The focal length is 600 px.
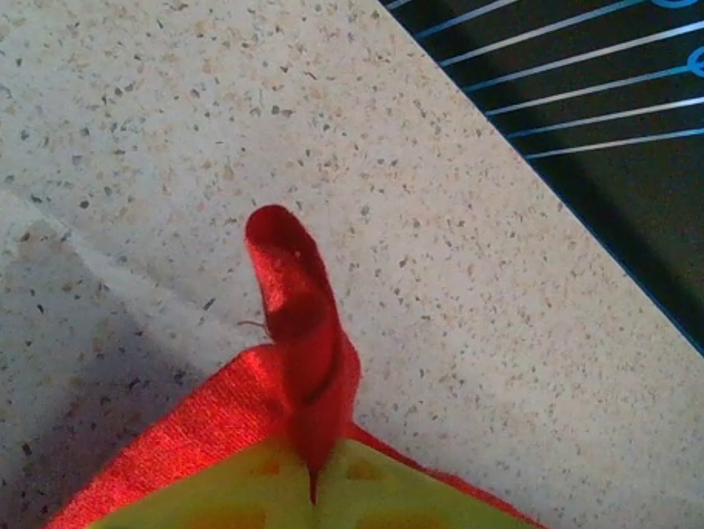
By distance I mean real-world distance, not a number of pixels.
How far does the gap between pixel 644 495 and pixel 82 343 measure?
1.169ft

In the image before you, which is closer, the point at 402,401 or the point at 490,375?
the point at 402,401

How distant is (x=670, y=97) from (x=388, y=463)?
0.717ft

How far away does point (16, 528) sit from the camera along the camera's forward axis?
0.506ft

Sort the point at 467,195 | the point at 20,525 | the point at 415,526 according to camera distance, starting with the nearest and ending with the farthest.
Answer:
the point at 415,526
the point at 20,525
the point at 467,195

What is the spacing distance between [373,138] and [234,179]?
0.207 feet

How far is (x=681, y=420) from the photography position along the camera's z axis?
0.41 meters

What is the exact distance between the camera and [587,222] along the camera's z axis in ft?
1.10

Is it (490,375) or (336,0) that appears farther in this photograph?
(490,375)

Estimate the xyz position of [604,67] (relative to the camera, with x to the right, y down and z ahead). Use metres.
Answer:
(0.097, -0.076, 0.237)

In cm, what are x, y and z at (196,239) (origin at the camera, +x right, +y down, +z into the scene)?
(-4.9, -0.8, 18.5)

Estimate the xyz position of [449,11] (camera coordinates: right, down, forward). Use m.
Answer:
(0.038, -0.099, 0.237)

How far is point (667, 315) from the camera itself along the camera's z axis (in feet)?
1.28

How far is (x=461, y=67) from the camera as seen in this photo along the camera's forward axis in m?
0.26

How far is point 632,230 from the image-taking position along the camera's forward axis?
0.34m

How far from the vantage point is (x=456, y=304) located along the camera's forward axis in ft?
0.87

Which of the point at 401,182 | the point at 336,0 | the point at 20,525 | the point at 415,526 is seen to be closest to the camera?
the point at 415,526

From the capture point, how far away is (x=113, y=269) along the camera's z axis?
0.17 m

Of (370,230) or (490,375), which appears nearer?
(370,230)

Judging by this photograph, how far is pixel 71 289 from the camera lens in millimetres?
161

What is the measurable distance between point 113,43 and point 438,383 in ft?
0.59

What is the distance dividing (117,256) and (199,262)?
2.6cm
